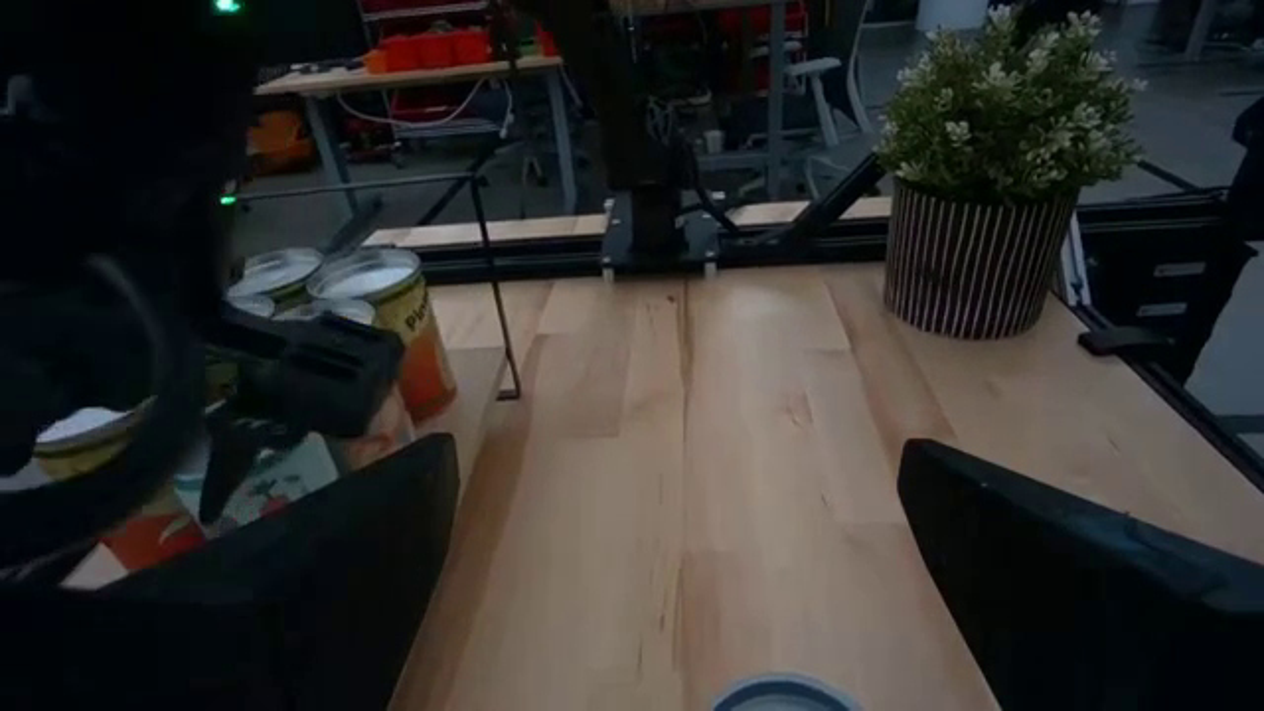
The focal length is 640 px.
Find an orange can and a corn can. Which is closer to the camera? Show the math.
Orange can: pixel (376, 275), depth ~ 37.6 cm
Corn can: pixel (81, 443), depth ~ 27.2 cm
Compare the depths: 27.2 < 37.6
Answer: corn can
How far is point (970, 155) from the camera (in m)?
0.464
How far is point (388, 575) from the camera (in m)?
0.080
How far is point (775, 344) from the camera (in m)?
0.560
